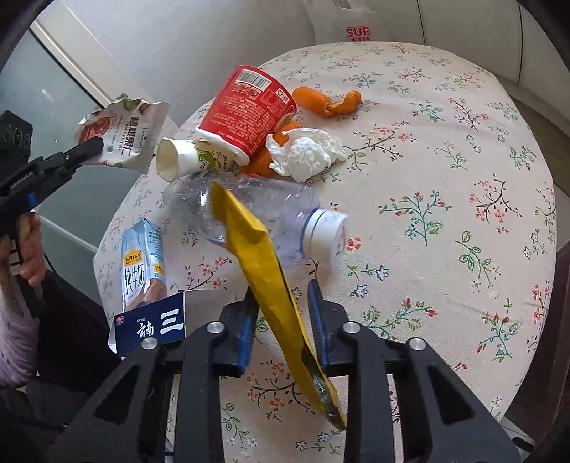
the spot at pixel x=146, y=266 distance from the spot at pixel x=381, y=123 (centimetres)	29.7
3D dist the spot at pixel x=372, y=152 to the spot at pixel x=230, y=165 (centimetres)	13.0
the spot at pixel x=230, y=165 distance from viewpoint (centimetres)	19.2
the spot at pixel x=372, y=152 distance to camera (centimetres)	17.9
the spot at pixel x=305, y=253 camera depth (centimetres)	13.4
line length the spot at pixel x=305, y=253 to the spot at pixel x=176, y=178 (centimetres)	13.7
